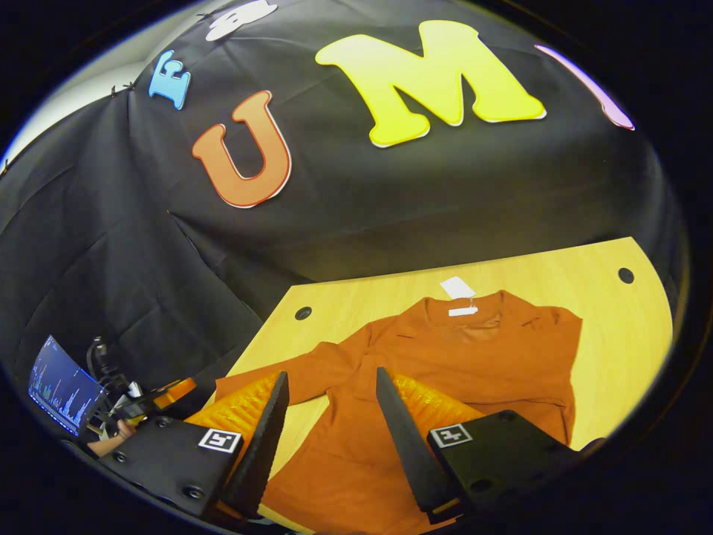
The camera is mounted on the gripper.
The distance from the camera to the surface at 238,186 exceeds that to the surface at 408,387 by 40.9cm.
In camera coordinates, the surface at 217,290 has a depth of 75.7cm.
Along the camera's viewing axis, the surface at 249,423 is 7.7cm out.
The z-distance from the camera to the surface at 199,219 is 62.7cm.
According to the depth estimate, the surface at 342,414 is 33.6cm from the camera.
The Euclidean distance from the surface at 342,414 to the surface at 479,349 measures 26.6cm.
